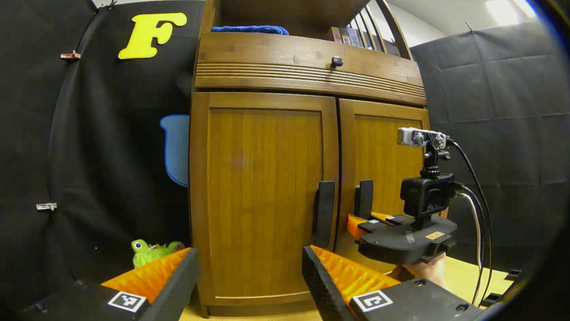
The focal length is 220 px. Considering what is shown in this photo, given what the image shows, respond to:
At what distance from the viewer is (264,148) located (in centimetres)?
39.5

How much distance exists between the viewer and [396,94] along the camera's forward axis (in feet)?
1.523

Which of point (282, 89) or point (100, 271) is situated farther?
point (100, 271)

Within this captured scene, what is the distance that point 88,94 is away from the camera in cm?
58.4

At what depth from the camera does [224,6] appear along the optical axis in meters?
0.655

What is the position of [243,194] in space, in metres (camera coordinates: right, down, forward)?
(-0.073, 0.072, 0.386)

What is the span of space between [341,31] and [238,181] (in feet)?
2.540

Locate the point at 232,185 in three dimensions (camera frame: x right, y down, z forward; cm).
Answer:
(-9.4, 5.1, 38.0)

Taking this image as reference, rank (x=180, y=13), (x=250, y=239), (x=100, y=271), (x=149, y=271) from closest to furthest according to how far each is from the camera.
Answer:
(x=149, y=271)
(x=250, y=239)
(x=100, y=271)
(x=180, y=13)

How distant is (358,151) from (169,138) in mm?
695

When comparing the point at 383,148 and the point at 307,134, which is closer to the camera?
the point at 307,134

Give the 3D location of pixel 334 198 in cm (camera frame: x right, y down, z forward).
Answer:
(9.2, 7.8, 38.8)

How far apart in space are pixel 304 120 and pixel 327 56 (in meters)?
0.184

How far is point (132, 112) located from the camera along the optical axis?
2.273 feet

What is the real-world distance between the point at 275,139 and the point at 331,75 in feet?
0.665

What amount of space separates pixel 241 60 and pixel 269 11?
1.944ft

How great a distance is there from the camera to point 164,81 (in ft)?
2.428

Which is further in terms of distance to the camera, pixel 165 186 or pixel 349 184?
pixel 165 186

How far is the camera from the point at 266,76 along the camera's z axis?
1.294 ft

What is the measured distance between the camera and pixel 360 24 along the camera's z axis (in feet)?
2.438

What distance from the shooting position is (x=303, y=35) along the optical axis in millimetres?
820

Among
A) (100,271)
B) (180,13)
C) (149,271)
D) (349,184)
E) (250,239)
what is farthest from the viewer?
(180,13)

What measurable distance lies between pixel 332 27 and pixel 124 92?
35.59 inches
